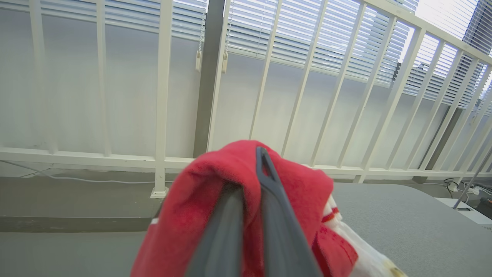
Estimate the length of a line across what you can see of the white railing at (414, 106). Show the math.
True size ≈ 85.9 cm
Edge pixels: (392, 175), (439, 29)
Size in the image = √((439 − 392)² + (175 − 29)²) = 153 px
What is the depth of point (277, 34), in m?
0.763
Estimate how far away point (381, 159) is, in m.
1.208
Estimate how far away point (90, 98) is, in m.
0.869
